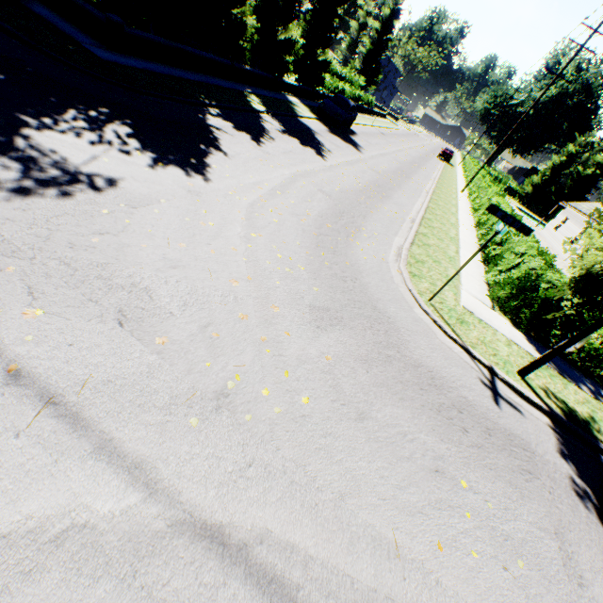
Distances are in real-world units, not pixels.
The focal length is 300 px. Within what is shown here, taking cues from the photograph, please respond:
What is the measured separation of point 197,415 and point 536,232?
129 ft

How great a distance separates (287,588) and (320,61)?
28.6m

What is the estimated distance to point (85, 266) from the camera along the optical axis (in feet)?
12.7

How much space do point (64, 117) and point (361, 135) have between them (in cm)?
2276

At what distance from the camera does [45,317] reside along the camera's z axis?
3.20 meters

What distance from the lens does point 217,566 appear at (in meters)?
2.41

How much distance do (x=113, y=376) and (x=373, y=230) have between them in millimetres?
8453

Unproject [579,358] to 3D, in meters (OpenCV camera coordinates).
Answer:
(8.05, 1.65, 8.72)

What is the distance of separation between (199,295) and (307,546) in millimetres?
3229

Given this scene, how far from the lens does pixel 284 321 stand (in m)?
4.77

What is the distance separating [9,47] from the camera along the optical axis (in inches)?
287

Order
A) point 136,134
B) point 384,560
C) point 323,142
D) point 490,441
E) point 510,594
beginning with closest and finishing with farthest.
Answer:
point 384,560, point 510,594, point 490,441, point 136,134, point 323,142

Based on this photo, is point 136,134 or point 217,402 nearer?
point 217,402

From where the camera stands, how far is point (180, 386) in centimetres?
331

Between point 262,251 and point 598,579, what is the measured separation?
690cm

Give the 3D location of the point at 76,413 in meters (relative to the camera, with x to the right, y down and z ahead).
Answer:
(-2.02, 1.01, 2.72)

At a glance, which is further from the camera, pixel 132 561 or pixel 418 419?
pixel 418 419

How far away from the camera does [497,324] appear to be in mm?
8469

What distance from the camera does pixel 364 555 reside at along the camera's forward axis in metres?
2.94

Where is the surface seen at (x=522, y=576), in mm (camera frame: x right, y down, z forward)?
(2591, 3220, 3535)

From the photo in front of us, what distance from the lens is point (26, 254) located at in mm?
3615

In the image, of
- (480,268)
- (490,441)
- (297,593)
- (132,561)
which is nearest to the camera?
(132,561)

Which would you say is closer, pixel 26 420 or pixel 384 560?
pixel 26 420
